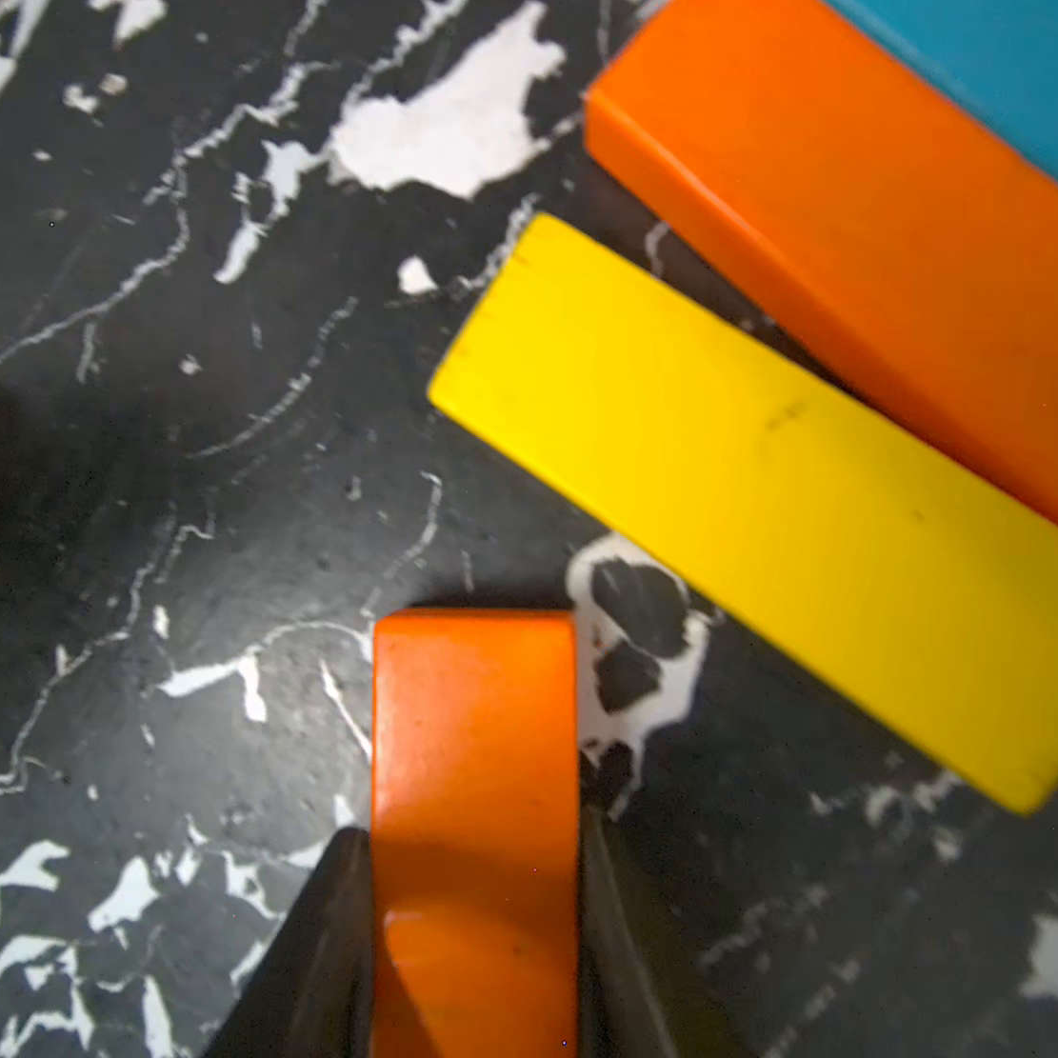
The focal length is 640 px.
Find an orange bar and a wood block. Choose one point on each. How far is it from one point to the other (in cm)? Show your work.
Orange bar: at (947, 278), depth: about 8.2 cm
Wood block: at (915, 588), depth: about 7.9 cm
Gap across the image: about 3.7 cm
Depth gap = 8.2 - 7.9 = 0.3 cm
Total distance = sqrt(gap across the image^2 + depth gap^2) = sqrt(3.7^2 + 0.3^2) = 3.7 cm
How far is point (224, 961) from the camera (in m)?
0.104
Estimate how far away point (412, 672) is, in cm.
8.5
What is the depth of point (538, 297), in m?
0.088
